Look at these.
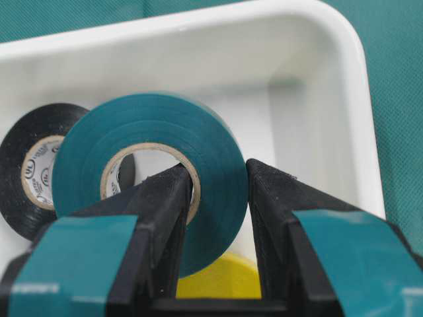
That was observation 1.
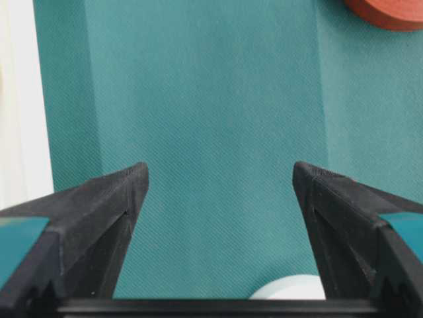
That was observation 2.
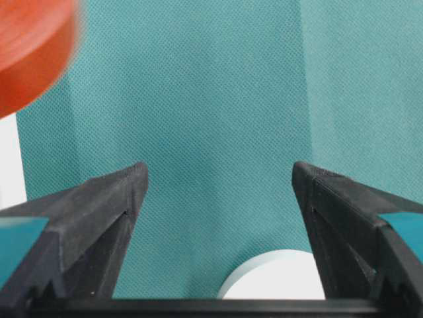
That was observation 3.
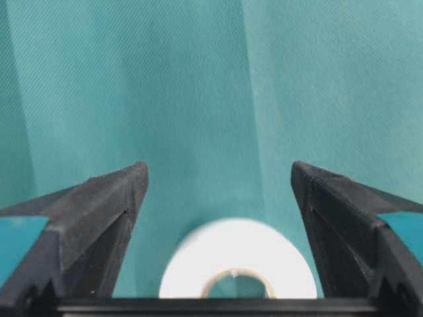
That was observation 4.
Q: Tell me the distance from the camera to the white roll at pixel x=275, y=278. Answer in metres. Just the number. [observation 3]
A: 0.192
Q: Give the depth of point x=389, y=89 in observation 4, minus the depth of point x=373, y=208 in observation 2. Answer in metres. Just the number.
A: 0.109
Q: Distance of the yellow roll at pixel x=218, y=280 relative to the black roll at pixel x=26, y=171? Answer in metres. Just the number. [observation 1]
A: 0.109
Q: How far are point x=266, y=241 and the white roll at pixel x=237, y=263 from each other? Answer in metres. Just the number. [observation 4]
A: 0.017
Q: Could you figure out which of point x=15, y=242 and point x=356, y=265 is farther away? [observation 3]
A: point x=356, y=265
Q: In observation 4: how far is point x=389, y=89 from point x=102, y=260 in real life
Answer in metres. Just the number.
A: 0.166
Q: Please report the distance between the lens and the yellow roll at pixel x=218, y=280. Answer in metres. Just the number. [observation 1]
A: 0.179
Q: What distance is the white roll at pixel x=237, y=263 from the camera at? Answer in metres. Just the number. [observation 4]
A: 0.200
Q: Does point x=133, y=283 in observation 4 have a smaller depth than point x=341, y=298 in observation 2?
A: no
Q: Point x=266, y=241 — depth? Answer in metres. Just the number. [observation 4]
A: 0.200
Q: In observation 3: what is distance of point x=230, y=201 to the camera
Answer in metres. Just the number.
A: 0.208
